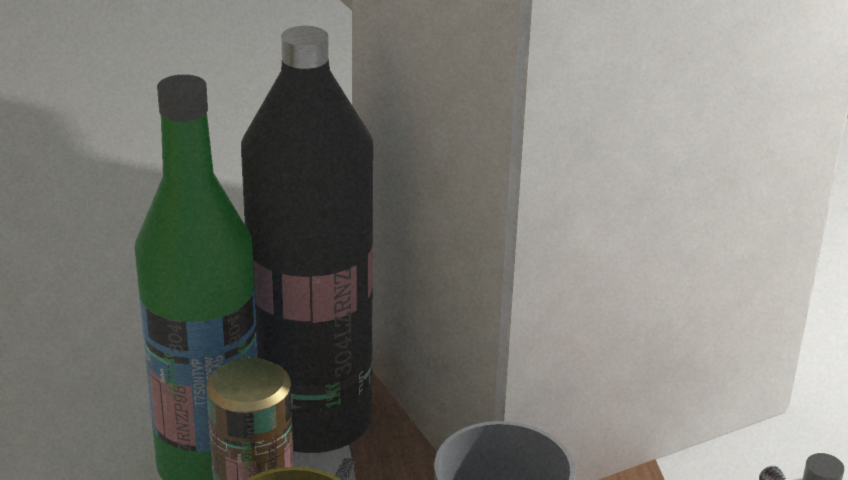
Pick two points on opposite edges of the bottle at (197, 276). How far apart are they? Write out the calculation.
Physical size ≈ 7.3 cm
Endpoints: (138, 280), (252, 273)
Apparent size = √((252 - 138)² + (280 - 273)²) = 114 px
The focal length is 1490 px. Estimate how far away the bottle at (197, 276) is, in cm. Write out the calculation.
Distance = focal length × physical size / apparent size = 1490 × 7.3 / 114 = 95.4 cm
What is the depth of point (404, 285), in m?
1.06
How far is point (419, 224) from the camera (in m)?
1.02
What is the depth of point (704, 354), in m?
1.05
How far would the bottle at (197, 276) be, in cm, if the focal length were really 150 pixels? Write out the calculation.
Distance = focal length × physical size / apparent size = 150 × 7.3 / 114 = 9.6 cm
